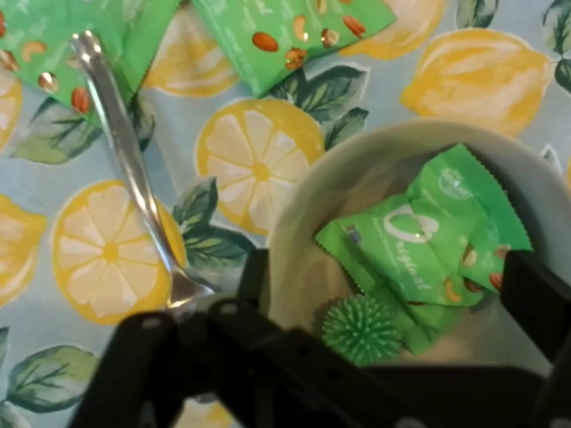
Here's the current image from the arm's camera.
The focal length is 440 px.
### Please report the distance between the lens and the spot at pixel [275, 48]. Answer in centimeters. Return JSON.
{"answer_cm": 23.2}

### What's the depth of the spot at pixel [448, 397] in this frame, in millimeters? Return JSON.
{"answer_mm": 85}

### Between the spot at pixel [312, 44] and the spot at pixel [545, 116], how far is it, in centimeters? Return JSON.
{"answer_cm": 13.8}

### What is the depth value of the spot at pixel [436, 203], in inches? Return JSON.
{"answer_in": 8.2}

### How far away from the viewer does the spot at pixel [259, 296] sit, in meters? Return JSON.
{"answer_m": 0.127}

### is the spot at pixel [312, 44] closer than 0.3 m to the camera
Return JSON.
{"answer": true}

